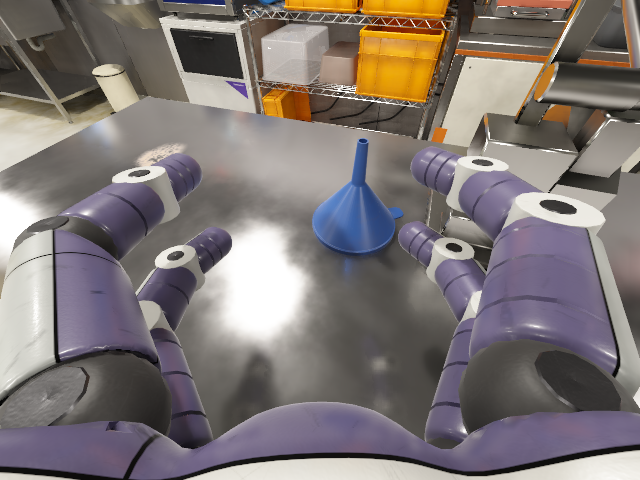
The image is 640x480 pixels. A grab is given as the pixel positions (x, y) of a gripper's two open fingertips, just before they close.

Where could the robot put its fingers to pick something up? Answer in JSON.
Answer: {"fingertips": [[332, 178], [384, 158]]}

